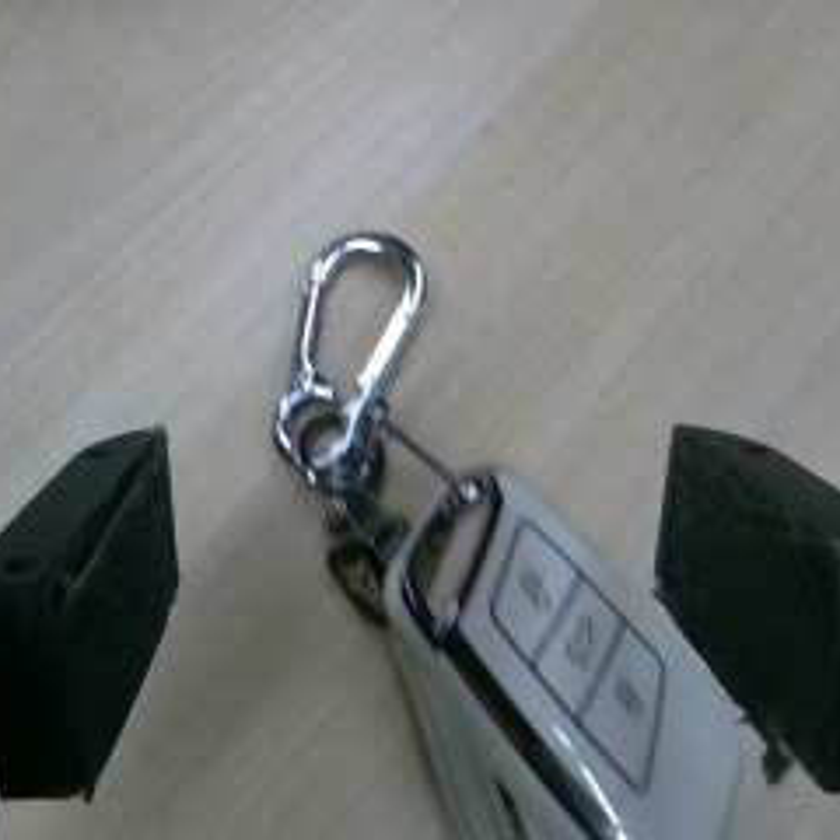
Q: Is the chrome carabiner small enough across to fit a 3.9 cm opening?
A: yes
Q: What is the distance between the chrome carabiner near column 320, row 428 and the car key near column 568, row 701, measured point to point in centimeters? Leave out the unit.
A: 6.3
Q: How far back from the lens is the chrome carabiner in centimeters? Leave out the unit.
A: 14.3
